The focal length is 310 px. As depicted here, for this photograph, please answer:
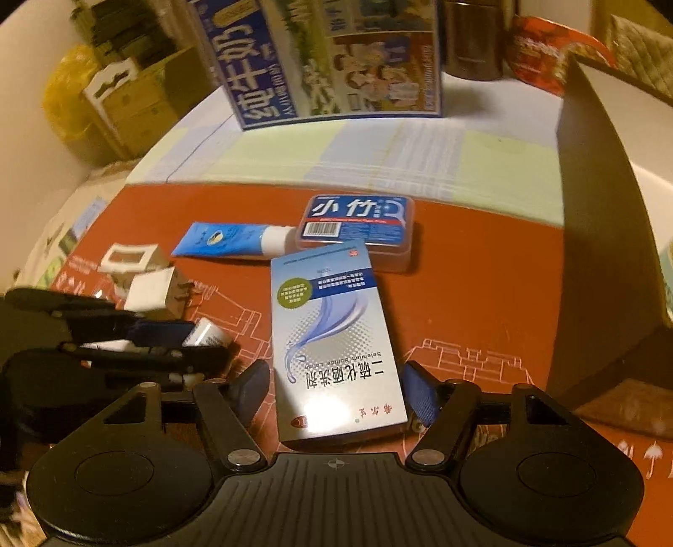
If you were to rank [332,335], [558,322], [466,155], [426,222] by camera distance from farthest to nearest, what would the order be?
1. [466,155]
2. [426,222]
3. [558,322]
4. [332,335]

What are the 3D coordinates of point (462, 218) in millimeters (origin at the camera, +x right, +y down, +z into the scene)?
(106, -61, 244)

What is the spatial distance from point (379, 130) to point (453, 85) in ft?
0.602

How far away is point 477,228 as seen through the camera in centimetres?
23.6

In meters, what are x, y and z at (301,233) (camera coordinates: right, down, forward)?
(-0.024, -0.042, 0.227)

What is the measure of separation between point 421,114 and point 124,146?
1.348 m

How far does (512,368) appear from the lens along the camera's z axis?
6.80 inches

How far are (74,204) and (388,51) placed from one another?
1.536m

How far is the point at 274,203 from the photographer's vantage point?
0.298m

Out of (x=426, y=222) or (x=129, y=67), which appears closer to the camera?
(x=426, y=222)

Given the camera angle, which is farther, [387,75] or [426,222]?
[387,75]

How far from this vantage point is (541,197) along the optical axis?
24.0 centimetres

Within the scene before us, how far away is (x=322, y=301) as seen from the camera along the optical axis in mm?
167

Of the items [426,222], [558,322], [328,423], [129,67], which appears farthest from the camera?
[129,67]

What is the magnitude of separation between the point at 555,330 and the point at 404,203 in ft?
0.471

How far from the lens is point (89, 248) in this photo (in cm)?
34.3

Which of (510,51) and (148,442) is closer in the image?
(148,442)

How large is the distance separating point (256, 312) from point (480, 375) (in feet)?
0.534

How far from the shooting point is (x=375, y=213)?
8.76 inches

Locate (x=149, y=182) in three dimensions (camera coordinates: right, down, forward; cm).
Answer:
(-27.3, -16.0, 39.0)

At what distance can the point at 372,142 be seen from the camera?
32.2cm

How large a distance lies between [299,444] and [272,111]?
0.390 metres

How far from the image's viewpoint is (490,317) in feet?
0.639
